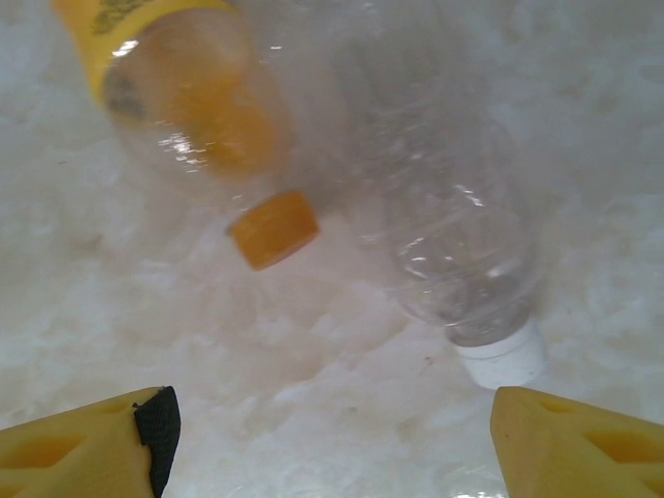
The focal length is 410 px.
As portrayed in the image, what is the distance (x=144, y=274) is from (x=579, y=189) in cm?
19.6

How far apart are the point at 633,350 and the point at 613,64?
119 millimetres

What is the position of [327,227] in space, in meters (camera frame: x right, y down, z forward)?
(-0.002, -0.011, 0.181)

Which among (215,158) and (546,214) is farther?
(546,214)

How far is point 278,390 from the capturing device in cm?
18.2

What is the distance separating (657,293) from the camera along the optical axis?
0.166 meters

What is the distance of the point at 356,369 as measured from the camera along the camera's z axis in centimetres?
17.9

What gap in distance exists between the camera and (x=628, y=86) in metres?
0.169

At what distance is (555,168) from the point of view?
0.562ft

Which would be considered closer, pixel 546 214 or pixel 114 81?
pixel 114 81

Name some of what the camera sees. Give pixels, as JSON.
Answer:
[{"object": "clear white-capped bottle", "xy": [457, 239]}]

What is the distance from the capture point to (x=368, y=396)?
17.8 centimetres

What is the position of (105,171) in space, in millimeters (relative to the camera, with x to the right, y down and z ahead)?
(-108, -39, 193)

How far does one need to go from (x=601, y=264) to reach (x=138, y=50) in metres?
0.191

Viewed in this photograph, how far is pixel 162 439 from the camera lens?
0.281 ft

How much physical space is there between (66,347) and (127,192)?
0.079m

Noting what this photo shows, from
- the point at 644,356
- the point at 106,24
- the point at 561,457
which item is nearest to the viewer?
the point at 561,457

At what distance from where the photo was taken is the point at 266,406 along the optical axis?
7.19 inches
